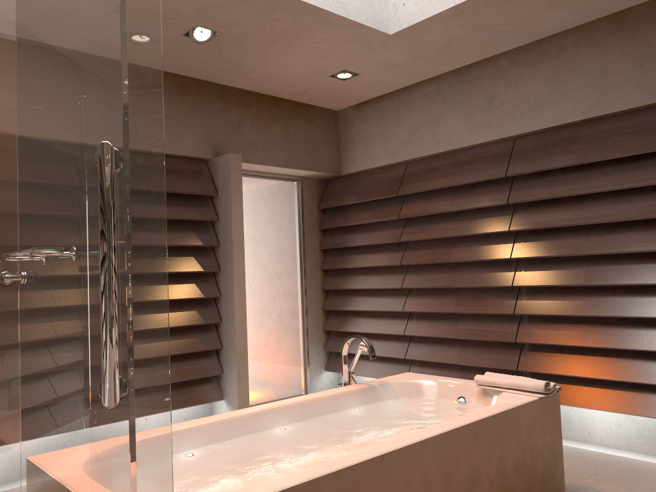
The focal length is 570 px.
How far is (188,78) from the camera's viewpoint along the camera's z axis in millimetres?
4242

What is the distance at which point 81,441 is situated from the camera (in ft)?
2.92

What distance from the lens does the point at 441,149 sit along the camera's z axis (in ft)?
14.5

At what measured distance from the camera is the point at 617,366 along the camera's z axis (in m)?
3.41

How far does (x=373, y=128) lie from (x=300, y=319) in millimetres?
1826

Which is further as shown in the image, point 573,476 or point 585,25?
point 585,25

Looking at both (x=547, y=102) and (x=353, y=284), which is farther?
(x=353, y=284)

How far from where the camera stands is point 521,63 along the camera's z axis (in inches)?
154

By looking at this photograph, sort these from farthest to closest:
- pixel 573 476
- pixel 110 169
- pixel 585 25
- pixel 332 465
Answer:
pixel 585 25
pixel 573 476
pixel 332 465
pixel 110 169

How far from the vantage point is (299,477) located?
5.31 feet

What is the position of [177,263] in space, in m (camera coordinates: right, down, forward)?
(-1.07, 0.13, 4.03)

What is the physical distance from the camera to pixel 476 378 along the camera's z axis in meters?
2.78

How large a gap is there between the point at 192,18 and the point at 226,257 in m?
1.71

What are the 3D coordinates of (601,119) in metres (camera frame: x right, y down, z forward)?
(1.73, -0.80, 3.59)

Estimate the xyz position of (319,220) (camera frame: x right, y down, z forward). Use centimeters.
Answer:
(-8, -24, 538)

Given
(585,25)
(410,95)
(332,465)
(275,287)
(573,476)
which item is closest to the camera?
(332,465)

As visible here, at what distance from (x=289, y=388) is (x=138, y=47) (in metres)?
4.38

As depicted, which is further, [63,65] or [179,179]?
[179,179]

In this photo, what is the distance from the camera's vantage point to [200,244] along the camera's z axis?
4.13 metres

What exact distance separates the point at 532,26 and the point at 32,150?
3.20 m

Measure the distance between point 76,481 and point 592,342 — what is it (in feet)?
10.8

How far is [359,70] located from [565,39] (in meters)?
1.36

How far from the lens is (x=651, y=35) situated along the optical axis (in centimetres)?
331
